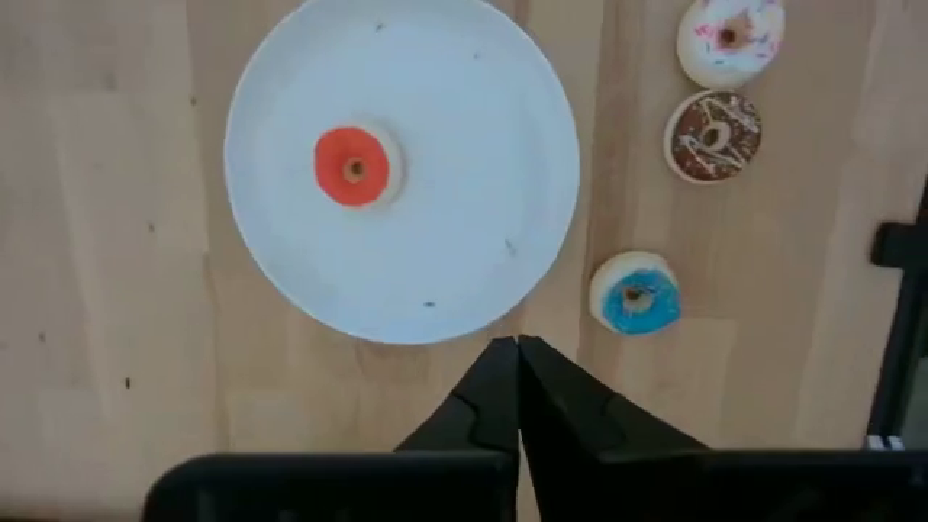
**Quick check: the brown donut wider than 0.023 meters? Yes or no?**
yes

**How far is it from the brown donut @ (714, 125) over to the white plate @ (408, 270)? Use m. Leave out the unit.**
0.183

